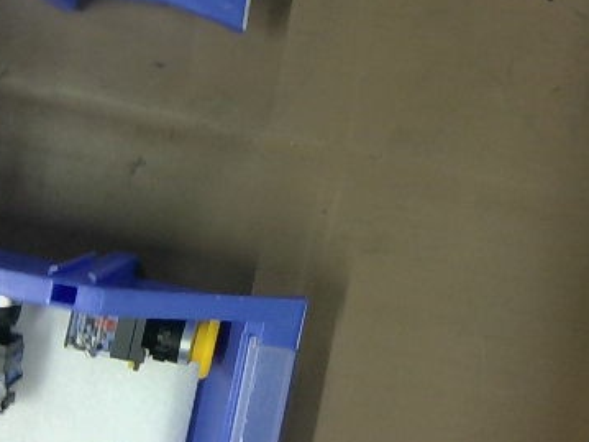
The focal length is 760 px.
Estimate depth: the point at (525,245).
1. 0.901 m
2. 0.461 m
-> 2
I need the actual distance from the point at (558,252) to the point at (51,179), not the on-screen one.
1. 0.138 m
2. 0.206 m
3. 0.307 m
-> 3
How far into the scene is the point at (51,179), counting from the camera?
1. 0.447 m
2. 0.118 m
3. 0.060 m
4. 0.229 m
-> 1
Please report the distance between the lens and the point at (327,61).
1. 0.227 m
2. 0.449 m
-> 2
